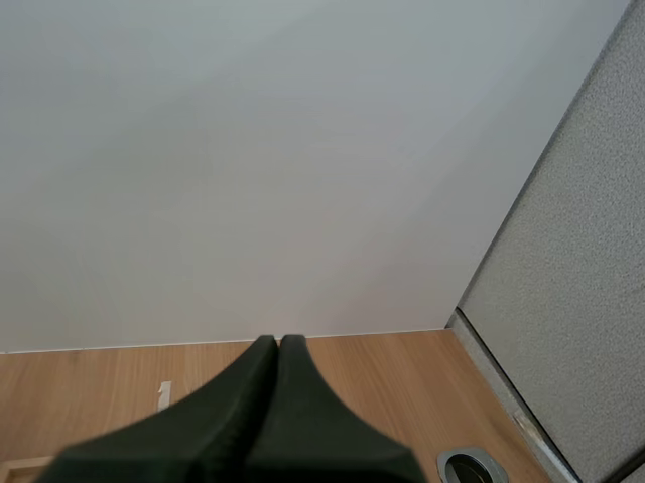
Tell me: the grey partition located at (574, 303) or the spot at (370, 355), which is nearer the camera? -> Looks like the grey partition located at (574, 303).
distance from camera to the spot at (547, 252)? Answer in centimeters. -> About 46.3 centimeters.
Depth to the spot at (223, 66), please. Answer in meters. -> The spot at (223, 66) sits about 0.325 meters away.
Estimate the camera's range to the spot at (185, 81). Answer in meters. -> Its depth is about 0.325 meters.
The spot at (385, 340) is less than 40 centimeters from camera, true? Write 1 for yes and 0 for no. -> 0
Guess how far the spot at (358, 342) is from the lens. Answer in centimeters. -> About 58.2 centimeters.
